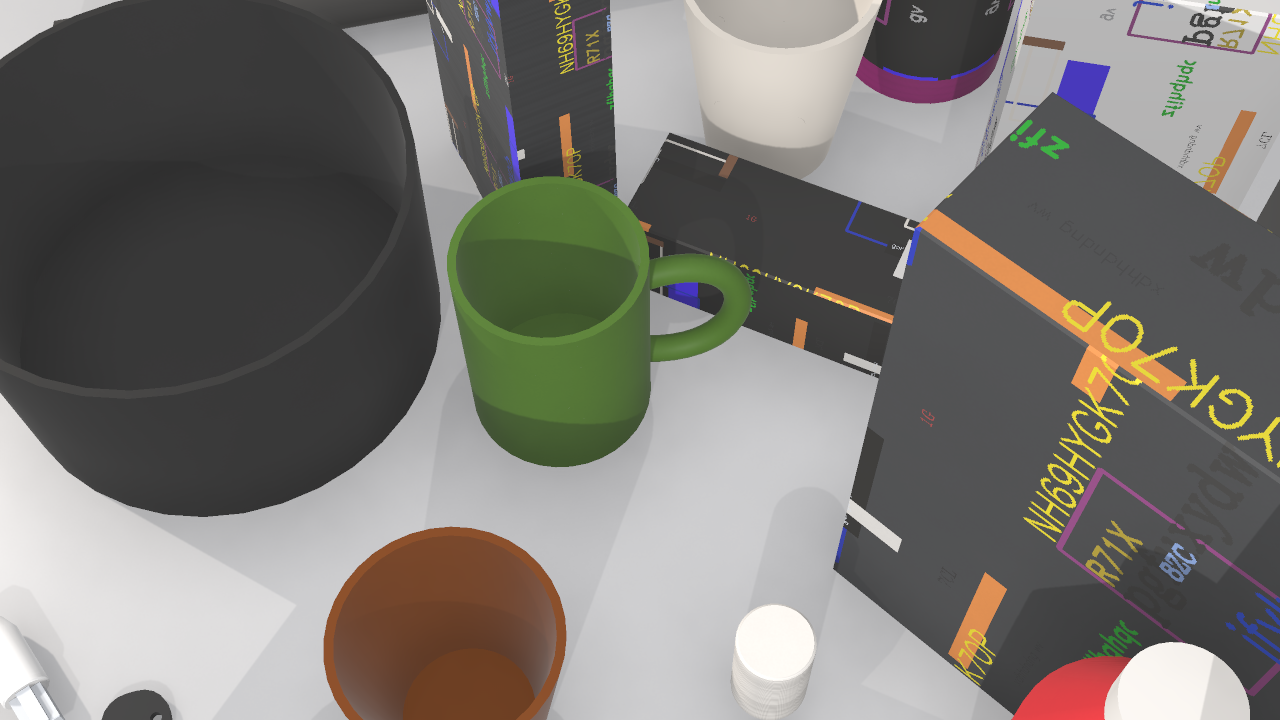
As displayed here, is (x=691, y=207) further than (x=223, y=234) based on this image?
No

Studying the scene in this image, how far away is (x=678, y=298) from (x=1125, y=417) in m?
0.271

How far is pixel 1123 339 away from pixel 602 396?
0.225 metres

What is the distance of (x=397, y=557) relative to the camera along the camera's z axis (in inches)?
19.78

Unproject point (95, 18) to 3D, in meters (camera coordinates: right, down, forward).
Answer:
(-0.198, -0.124, 0.585)

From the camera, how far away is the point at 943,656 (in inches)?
21.91

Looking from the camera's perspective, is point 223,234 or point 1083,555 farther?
point 223,234

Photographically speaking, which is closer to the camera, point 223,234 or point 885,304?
point 885,304

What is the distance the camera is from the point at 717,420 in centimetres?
60.6

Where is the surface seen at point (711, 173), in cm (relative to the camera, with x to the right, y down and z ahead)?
(2.7, -7.1, 61.1)

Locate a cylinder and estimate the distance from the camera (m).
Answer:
(772, 661), 0.514 m

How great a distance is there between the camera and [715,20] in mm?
638

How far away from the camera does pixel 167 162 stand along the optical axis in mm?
658

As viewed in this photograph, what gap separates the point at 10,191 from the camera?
1.979 feet

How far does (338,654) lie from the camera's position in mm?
487

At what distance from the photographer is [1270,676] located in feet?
1.352

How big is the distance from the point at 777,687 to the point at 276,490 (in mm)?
195

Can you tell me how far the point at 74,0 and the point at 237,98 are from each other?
0.133 meters
